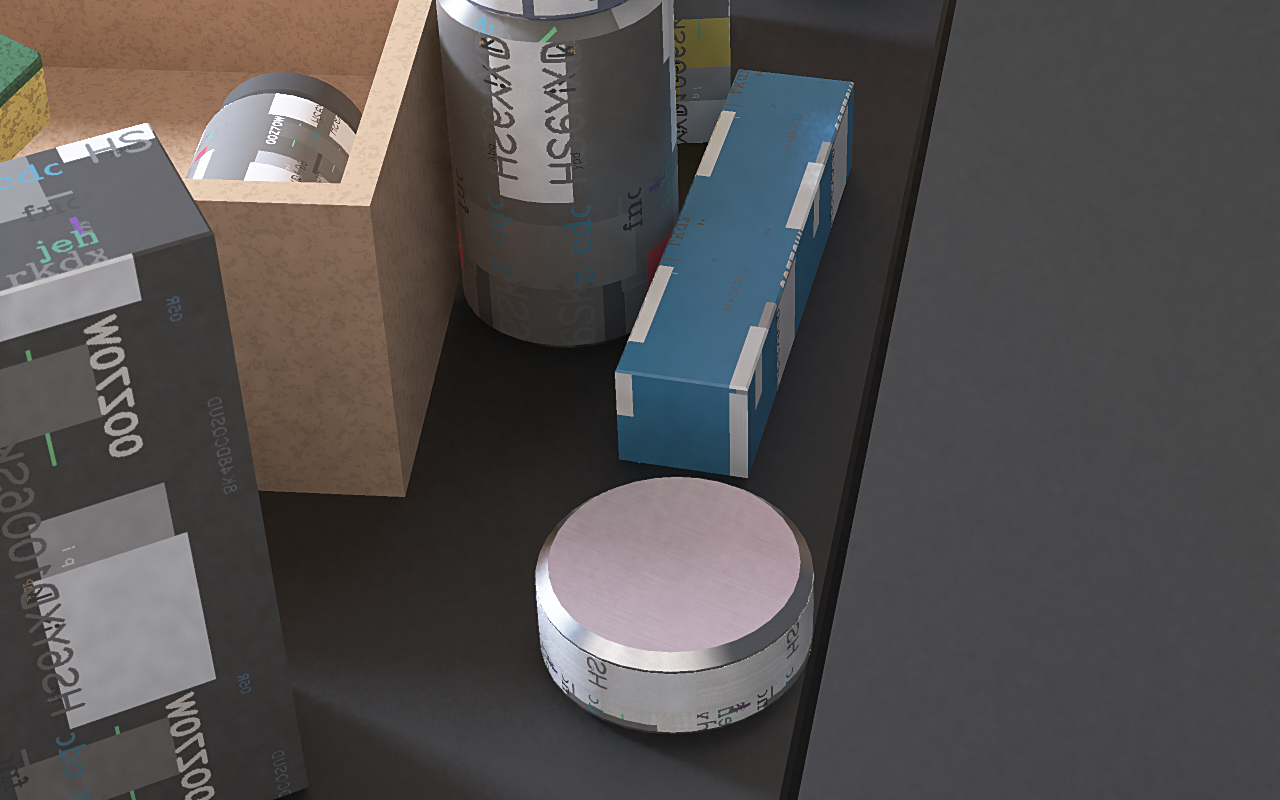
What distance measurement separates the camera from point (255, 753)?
75.2 centimetres

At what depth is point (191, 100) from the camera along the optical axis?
1051mm

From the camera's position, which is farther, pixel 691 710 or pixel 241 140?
pixel 241 140

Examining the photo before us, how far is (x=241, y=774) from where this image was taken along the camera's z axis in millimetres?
755

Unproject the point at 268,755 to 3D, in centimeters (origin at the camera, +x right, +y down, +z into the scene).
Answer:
(-10.8, 10.3, 75.5)

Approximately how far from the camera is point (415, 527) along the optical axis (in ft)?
2.81

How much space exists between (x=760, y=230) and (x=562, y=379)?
8.7 centimetres

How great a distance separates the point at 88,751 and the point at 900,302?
1.40m

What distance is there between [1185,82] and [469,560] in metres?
1.58

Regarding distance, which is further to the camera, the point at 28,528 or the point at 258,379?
the point at 258,379

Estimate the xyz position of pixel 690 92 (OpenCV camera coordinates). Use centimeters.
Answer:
(2.0, -11.9, 100.5)

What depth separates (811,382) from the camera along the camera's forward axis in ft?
2.98

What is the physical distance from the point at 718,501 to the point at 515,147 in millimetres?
145

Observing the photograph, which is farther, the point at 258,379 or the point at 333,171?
the point at 333,171

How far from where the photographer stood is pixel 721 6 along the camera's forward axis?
98.1 centimetres

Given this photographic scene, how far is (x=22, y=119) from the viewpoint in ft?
3.05

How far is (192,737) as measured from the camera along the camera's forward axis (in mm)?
737
